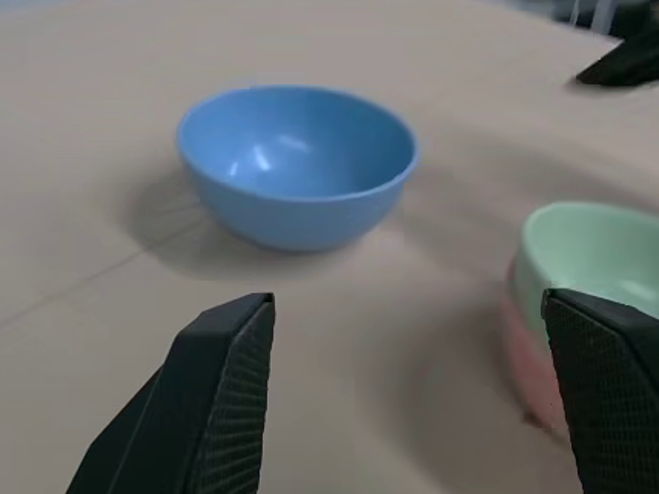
range to the surface at (527,301)	0.238 metres.
the surface at (453,266) distance to camera	0.340 metres.
distance from camera to the surface at (426,441)	0.246 metres.
extra depth of the surface at (549,319) over the surface at (149,396)	0.031 metres.
farther item, the surface at (633,355) vs the surface at (389,227)	The surface at (389,227).
point-to-point distance the surface at (549,319)–the surface at (453,266)	0.242 metres.
